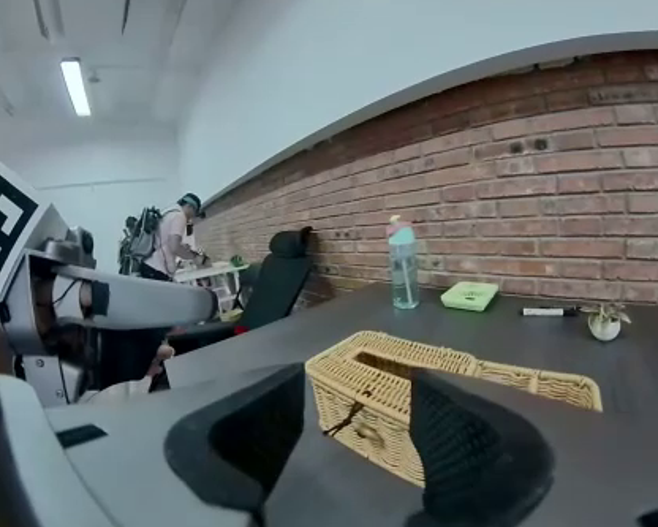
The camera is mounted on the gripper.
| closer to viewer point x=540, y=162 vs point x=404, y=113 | Point x=540, y=162 |
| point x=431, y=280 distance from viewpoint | 83 cm |
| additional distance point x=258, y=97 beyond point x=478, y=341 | 87 cm |
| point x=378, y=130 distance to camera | 87 cm |
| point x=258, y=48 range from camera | 124 cm |
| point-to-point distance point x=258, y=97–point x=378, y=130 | 93 cm |
